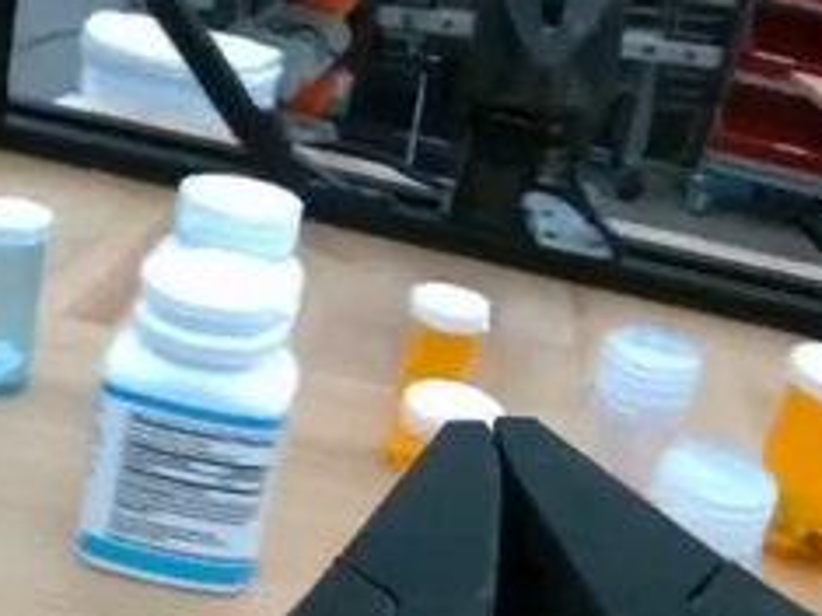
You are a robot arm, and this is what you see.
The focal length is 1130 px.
To move the white bottle at pixel (x=204, y=372) toward the frame edge it is already nearest, should the wrist yaw right or left?
(A) left
(B) right
Answer: B
Which vertical edge of the picture, left or right, is nearest to the white bottle at pixel (x=204, y=372)?
(A) left
(B) right
Answer: A
